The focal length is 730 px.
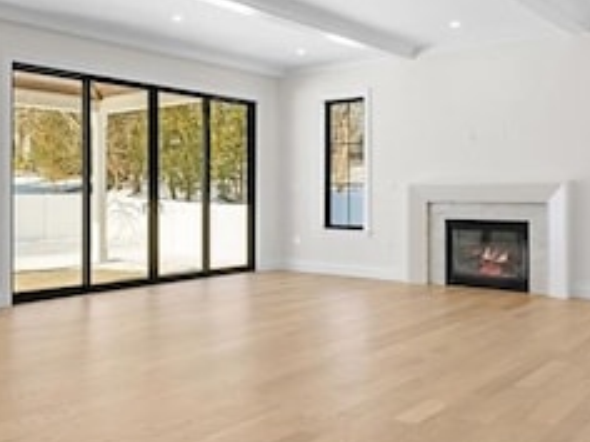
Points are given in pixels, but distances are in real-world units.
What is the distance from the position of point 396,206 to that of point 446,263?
98cm

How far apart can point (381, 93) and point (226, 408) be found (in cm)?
607

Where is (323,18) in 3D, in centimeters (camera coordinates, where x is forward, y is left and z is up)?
(720, -29, 200)

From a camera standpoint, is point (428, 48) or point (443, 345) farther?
point (428, 48)

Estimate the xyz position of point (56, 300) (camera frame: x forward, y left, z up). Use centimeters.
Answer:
(740, 239, -80)

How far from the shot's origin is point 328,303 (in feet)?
23.3

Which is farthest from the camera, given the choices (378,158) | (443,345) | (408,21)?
(378,158)

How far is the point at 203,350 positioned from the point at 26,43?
397 cm

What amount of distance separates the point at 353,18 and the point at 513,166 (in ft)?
7.65

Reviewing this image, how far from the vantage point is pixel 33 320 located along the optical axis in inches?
246

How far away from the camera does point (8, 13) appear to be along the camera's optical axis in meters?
6.86

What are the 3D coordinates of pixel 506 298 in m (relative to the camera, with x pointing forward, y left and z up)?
(7.31, -2.11, -0.77)

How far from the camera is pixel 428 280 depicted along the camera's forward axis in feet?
27.7

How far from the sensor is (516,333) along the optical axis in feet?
18.1

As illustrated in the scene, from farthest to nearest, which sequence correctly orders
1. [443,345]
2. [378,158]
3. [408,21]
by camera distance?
[378,158] > [408,21] > [443,345]

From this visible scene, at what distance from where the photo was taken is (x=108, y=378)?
14.0ft

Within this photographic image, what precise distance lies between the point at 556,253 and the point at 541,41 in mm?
2233

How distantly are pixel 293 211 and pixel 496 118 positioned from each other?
3149 millimetres

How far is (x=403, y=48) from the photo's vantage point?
27.7ft

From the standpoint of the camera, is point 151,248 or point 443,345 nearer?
point 443,345

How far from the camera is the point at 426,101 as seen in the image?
860cm

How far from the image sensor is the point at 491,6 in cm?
673
